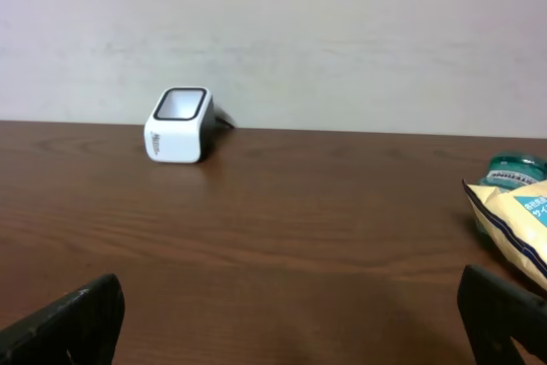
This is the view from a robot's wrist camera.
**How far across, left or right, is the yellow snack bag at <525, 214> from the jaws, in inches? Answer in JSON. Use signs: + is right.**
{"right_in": 7.7}

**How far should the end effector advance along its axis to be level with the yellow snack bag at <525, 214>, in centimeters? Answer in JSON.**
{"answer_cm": 16.0}

